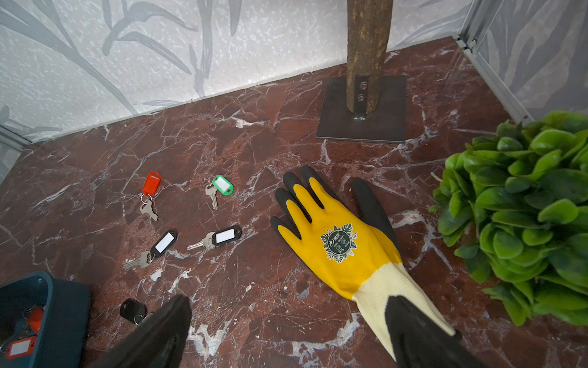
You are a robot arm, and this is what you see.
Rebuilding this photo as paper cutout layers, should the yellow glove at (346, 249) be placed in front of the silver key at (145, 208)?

Yes

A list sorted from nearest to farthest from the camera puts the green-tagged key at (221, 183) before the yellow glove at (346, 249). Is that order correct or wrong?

Wrong

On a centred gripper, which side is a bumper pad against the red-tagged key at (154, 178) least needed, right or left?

Right

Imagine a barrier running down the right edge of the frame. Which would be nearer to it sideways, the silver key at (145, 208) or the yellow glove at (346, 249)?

The yellow glove

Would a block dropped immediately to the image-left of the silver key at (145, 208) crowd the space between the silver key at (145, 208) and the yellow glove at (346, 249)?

No

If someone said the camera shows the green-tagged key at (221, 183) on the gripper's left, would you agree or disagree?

Agree

